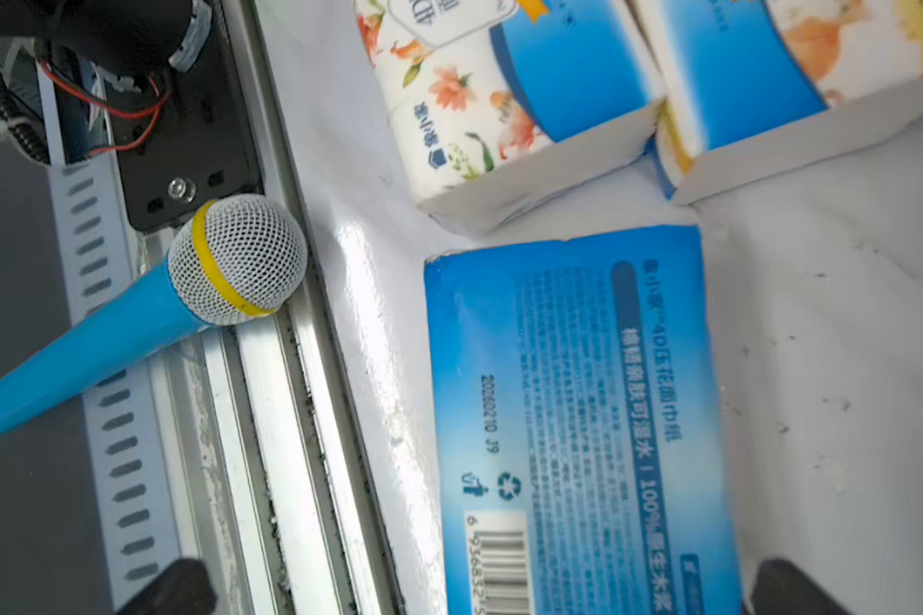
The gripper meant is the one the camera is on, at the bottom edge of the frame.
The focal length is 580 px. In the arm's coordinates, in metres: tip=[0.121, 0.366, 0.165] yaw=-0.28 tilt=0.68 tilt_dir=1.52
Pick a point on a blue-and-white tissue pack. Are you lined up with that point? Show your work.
Blue-and-white tissue pack: at (593, 568)
Going straight down, the gripper lands at: (530, 505)
Error right in the picture ≈ 0.019 m
Error up in the picture ≈ -0.015 m
Picture right, in the arm's axes = (cos(yaw), sin(yaw)) = (cos(-0.28), sin(-0.28)) = (0.961, -0.276)
Picture up, in the arm's axes = (-sin(yaw), cos(yaw)) = (0.276, 0.961)
Move = error right · picture right + error up · picture up = 0.019 · (0.961, -0.276) + (-0.015) · (0.276, 0.961) = (0.014, -0.020) m
Goal = tip + move = (0.121, 0.366) + (0.014, -0.020) = (0.135, 0.346) m
Distance to move = √(0.014² + (-0.020)²) = 0.024 m
Lined up (within 0.02 m)? 0.024 ≥ 0.02, so no
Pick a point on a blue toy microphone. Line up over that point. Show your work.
Blue toy microphone: at (232, 271)
Going straight down, the gripper lands at: (530, 505)
Error right in the picture ≈ -0.121 m
Error up in the picture ≈ 0.074 m
Picture right, in the arm's axes = (cos(yaw), sin(yaw)) = (cos(-0.28), sin(-0.28)) = (0.961, -0.276)
Picture up, in the arm's axes = (-sin(yaw), cos(yaw)) = (0.276, 0.961)
Move = error right · picture right + error up · picture up = -0.121 · (0.961, -0.276) + 0.074 · (0.276, 0.961) = (-0.096, 0.105) m
Goal = tip + move = (0.121, 0.366) + (-0.096, 0.105) = (0.025, 0.471) m
Distance to move = √((-0.096)² + 0.105²) = 0.142 m
Lined up before the move (within 0.02 m)? 0.142 ≥ 0.02, so no
